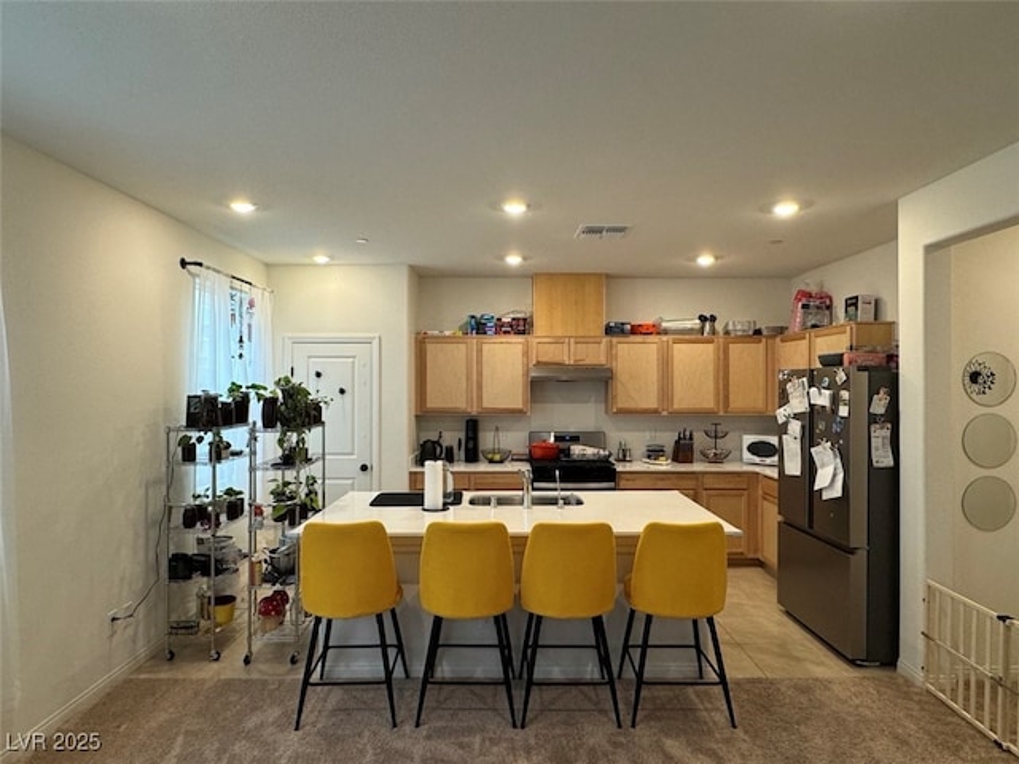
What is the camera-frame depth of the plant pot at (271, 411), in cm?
363.7
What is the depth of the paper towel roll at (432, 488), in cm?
318.4
